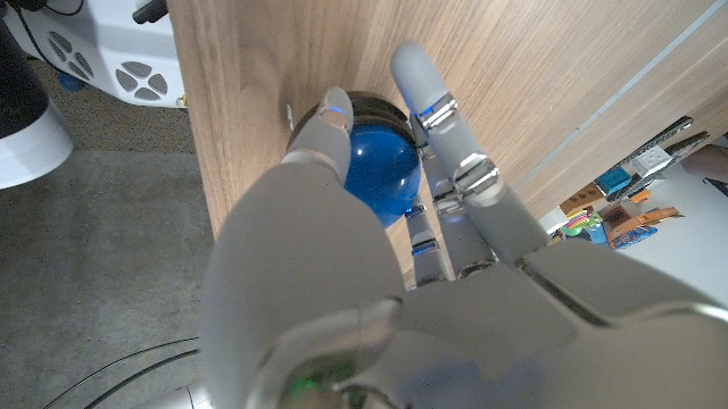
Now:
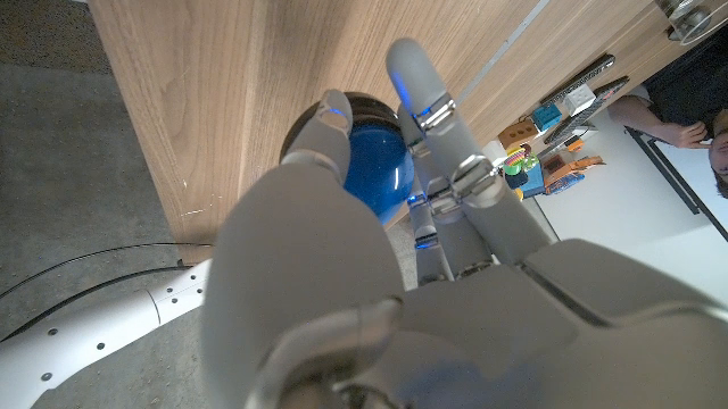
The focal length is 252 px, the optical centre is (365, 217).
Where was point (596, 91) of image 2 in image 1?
[669, 149]
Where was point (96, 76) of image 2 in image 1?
[175, 155]
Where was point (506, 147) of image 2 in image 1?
[567, 211]
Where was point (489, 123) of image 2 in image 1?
[552, 196]
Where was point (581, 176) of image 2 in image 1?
[653, 230]
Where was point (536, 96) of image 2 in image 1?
[604, 168]
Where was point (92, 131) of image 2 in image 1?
[167, 202]
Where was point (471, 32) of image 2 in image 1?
[541, 127]
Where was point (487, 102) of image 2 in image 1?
[551, 180]
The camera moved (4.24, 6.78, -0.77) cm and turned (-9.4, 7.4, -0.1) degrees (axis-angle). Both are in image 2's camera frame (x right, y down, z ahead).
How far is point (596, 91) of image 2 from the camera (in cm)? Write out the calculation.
In image 1: (669, 149)
Lens distortion: small, but non-square pixels can throw off triangulation
Estimated depth: about 81.5 cm
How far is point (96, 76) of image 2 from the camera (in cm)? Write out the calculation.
In image 1: (175, 155)
Lens distortion: small, but non-square pixels can throw off triangulation
Estimated depth: about 98.0 cm
